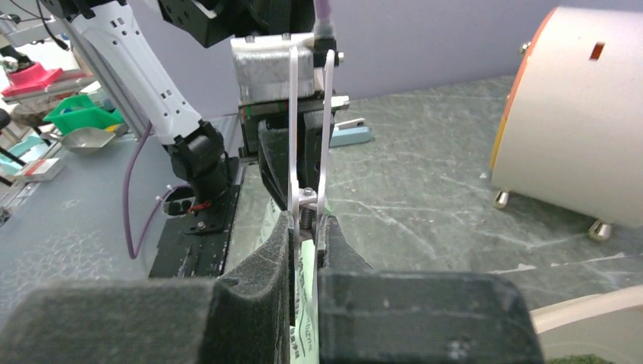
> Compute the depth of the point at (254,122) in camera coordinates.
It's about 226 mm away.
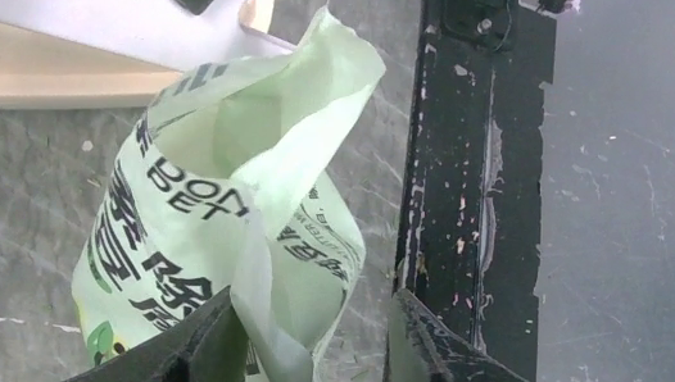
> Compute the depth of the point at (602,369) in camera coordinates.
It's about 432 mm away.
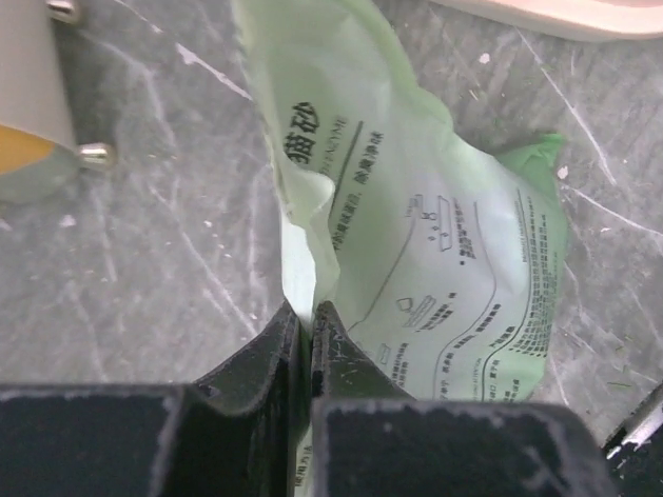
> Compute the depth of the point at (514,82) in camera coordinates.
It's about 308 mm away.
